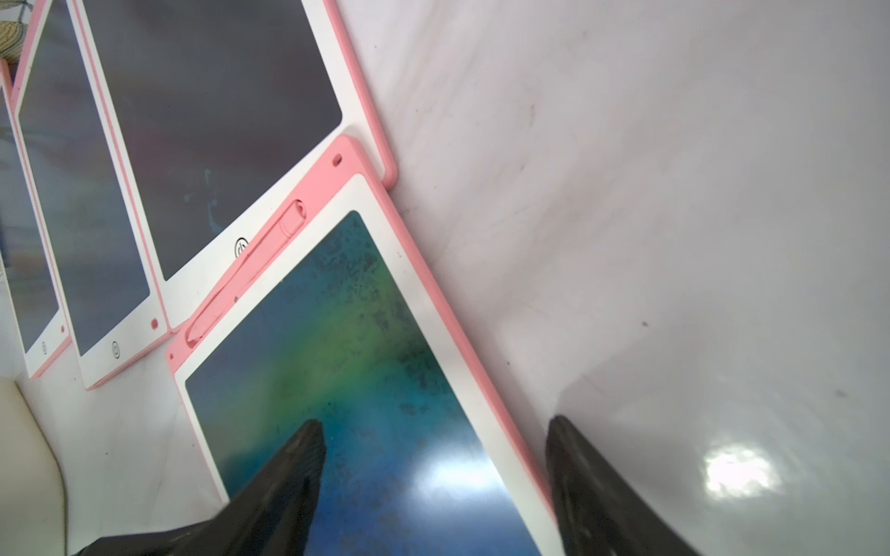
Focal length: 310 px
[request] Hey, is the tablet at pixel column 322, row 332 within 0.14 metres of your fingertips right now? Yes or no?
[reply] yes
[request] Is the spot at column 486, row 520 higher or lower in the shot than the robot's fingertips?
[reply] lower
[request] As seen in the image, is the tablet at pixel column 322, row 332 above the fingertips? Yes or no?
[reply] yes
